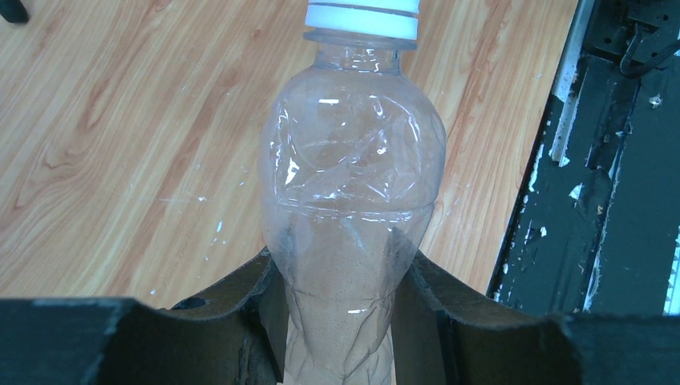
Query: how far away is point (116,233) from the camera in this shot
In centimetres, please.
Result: 27.5
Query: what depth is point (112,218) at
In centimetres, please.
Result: 27.8
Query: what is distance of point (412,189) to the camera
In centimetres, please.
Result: 8.9
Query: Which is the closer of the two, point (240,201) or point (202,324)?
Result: point (202,324)
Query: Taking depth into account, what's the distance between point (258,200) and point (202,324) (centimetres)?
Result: 23.4
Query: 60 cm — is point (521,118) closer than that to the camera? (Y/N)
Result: Y
